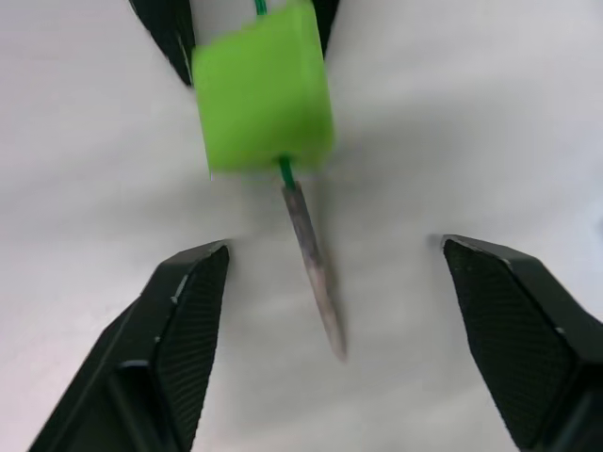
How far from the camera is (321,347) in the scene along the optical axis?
0.346ft

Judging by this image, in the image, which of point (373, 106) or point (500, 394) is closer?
point (500, 394)

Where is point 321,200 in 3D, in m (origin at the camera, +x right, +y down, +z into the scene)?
(0.006, -0.007, 0.105)

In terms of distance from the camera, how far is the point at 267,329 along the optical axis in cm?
10.3

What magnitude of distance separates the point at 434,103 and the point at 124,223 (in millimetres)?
96

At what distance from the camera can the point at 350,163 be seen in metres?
0.11

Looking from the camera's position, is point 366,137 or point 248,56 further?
point 366,137

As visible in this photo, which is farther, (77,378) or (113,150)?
(113,150)

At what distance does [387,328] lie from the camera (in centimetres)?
10.8

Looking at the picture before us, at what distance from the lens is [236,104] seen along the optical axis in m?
0.08

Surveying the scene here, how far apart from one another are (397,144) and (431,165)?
0.01 metres

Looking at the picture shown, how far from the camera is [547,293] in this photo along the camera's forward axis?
0.07 m

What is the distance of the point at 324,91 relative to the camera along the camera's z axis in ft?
0.26

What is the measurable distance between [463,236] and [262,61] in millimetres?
72

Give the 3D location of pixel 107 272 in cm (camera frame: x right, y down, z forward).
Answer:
(-5.3, 1.3, 10.0)

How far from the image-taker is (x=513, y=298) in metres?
0.07

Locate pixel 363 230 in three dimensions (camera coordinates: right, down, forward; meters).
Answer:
(0.018, 0.002, 0.107)

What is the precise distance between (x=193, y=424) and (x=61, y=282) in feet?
0.19

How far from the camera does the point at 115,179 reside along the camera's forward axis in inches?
3.93

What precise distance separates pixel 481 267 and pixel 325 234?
4.1cm

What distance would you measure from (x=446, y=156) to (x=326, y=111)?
50 millimetres
